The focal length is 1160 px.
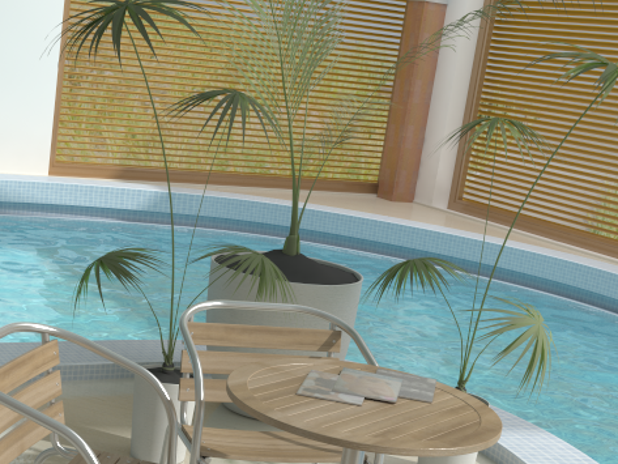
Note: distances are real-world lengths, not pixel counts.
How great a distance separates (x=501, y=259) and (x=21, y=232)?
14.0 ft

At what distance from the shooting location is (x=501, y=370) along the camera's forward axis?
748 centimetres

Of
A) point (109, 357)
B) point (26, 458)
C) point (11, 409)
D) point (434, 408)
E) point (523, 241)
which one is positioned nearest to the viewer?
point (11, 409)

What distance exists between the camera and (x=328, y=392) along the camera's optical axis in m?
2.97

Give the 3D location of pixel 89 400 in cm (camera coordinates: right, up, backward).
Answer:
(-93, -72, -485)

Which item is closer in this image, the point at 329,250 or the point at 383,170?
the point at 329,250

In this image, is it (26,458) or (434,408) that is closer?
(434,408)

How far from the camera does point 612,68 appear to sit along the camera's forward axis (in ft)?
13.4

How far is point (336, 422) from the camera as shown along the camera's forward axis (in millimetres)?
2759

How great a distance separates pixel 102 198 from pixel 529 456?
6.82 metres

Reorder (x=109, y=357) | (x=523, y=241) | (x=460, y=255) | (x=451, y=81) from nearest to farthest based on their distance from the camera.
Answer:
(x=109, y=357) < (x=460, y=255) < (x=523, y=241) < (x=451, y=81)

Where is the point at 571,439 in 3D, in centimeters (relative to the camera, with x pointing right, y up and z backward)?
(137, -110, -625)

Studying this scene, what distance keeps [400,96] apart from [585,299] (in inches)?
155

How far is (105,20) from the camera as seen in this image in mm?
3848

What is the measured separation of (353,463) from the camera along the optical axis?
117 inches

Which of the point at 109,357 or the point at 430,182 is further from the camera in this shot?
the point at 430,182

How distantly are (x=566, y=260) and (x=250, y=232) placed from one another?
9.85 feet

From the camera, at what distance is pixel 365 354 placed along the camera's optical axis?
12.2 ft

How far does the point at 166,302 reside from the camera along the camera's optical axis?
26.2 ft

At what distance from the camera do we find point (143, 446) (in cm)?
423

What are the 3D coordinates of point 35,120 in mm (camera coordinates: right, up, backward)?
(-2666, 1093, -11222)

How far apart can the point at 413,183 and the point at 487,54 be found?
5.27ft

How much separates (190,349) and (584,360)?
5.16 meters
